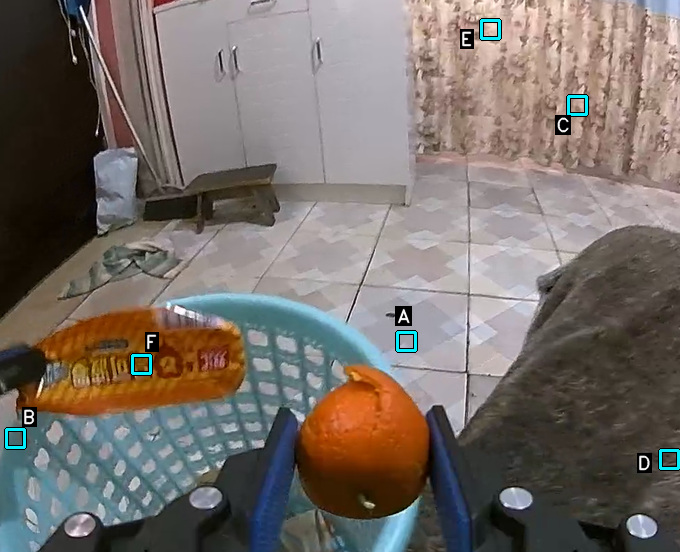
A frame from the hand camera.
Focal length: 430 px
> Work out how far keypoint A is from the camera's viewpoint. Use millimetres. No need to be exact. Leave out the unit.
1009
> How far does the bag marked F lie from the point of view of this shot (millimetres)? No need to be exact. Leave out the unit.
230
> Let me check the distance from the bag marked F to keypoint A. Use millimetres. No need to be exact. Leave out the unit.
832
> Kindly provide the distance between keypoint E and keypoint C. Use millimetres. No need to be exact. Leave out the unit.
571
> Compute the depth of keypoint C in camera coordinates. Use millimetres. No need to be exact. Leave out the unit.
1788
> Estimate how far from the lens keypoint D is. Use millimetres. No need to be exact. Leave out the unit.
152
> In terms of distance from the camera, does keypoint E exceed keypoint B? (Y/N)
Y
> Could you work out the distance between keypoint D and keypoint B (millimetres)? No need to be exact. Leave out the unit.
368
